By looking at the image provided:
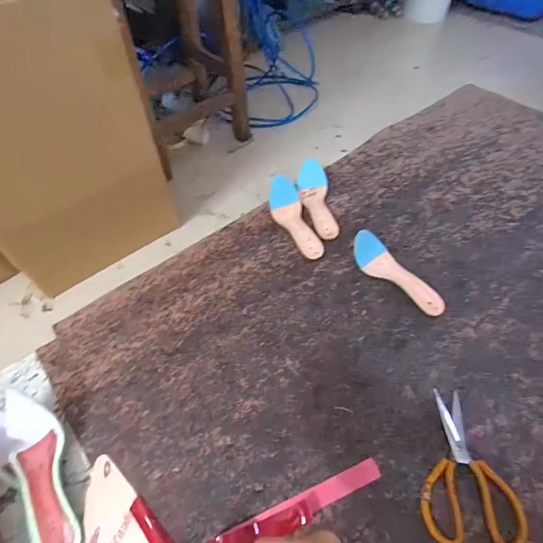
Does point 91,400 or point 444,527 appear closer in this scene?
point 444,527

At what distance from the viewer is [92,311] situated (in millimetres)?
703

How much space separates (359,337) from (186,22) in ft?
3.11

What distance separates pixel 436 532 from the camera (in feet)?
1.60

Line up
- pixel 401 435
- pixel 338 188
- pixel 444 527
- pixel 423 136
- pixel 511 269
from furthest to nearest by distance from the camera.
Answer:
pixel 423 136 > pixel 338 188 > pixel 511 269 > pixel 401 435 > pixel 444 527

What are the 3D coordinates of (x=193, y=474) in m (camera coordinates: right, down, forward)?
(-0.118, 0.306, 0.536)

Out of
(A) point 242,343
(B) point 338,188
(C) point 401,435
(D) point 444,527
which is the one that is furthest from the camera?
(B) point 338,188

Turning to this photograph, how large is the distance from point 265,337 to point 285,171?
51.9cm

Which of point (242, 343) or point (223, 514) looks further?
point (242, 343)

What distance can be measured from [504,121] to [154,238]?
108.3cm

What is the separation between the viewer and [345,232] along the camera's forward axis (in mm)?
821

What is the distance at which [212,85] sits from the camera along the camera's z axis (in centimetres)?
109.2

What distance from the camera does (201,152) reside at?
1.05 meters

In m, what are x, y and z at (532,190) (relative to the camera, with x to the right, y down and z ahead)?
(0.669, -0.207, 0.907)

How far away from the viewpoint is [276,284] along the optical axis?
740 millimetres

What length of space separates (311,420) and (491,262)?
1.698 ft

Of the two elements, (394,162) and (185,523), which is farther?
(394,162)

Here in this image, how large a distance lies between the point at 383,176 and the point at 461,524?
757 millimetres

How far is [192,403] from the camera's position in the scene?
1.962 ft

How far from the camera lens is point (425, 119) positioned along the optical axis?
1.10 metres

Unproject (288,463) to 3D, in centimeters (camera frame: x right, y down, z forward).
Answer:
(2.6, 29.4, 54.2)

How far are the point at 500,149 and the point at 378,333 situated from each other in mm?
740

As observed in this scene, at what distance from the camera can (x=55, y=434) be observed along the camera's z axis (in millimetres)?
543
